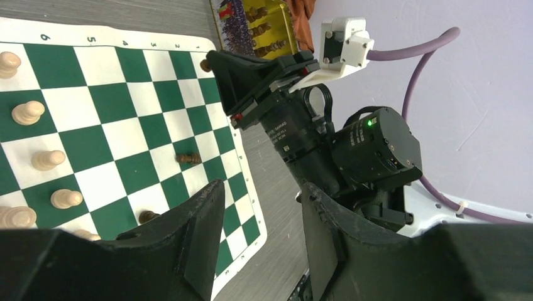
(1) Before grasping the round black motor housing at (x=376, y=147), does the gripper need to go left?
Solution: nope
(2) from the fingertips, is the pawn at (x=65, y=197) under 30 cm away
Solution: yep
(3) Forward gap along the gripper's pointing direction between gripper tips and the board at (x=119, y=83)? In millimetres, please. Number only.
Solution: 152
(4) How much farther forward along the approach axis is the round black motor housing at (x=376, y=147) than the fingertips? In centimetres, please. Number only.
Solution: 6.1
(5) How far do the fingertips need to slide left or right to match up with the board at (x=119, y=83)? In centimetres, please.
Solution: left by 15.0
